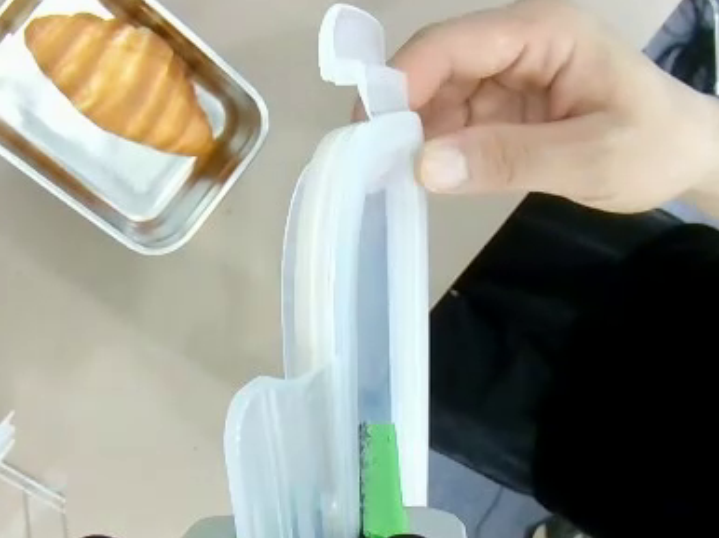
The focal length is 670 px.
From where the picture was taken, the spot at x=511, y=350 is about 71.2 cm away.
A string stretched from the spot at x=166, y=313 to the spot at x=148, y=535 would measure 20.2 cm.
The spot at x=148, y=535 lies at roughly 53.2 cm from the camera.
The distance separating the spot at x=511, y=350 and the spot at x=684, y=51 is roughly 169.2 cm.
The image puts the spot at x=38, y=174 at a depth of 37.8 cm.
